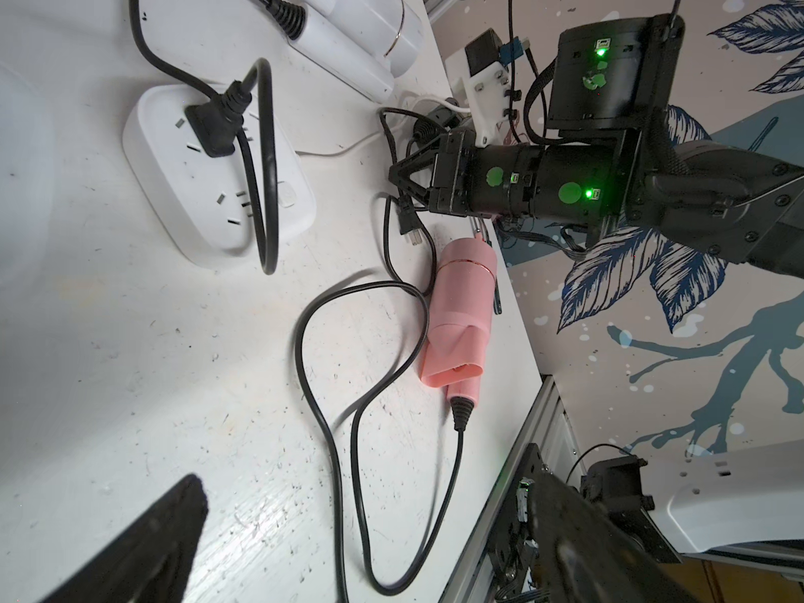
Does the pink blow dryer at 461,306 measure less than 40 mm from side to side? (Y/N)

N

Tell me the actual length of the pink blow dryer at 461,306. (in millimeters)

171

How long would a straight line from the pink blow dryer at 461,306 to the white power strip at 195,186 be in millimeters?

248

